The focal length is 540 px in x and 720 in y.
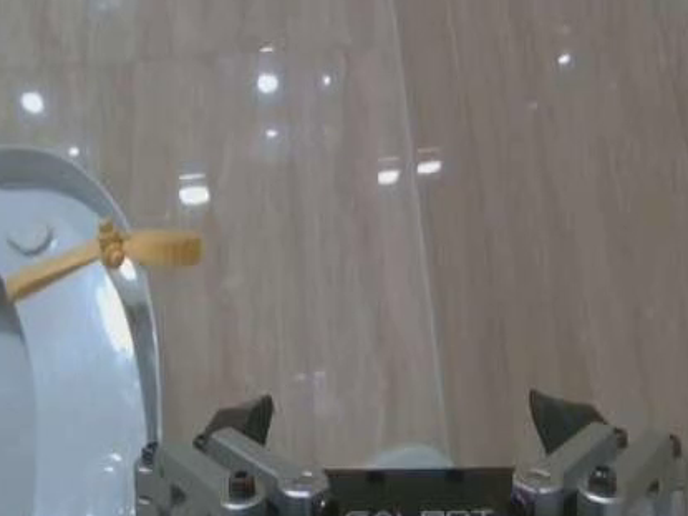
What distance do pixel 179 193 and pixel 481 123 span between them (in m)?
0.447

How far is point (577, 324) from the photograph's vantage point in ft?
1.154

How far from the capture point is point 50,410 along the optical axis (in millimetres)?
397

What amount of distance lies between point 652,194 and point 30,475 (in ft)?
1.454

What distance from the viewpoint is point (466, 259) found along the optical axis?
585 mm

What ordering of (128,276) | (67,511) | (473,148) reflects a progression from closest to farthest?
(67,511)
(128,276)
(473,148)

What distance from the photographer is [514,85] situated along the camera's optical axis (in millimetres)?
435

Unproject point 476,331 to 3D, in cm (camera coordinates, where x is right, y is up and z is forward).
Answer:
(14.0, -5.7, 56.0)

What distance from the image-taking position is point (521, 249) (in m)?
0.436

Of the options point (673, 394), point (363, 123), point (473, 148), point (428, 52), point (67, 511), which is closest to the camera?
point (673, 394)

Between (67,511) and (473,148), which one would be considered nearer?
(67,511)

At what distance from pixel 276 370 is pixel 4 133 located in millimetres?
454

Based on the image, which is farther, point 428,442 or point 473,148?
point 428,442

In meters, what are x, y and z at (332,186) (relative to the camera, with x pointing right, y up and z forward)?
(-0.016, 0.078, 0.791)

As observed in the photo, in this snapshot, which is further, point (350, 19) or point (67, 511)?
point (350, 19)

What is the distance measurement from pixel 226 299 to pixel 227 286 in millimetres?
14

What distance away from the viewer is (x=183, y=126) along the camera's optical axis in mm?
797

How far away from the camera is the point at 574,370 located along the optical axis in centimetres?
35.7

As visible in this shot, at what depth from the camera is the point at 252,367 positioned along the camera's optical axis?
2.399ft

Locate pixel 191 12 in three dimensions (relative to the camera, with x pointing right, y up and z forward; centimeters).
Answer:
(-23.3, 28.3, 84.3)

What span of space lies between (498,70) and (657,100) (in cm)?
21.5

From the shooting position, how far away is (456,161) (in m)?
0.600

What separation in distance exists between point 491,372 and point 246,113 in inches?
18.61
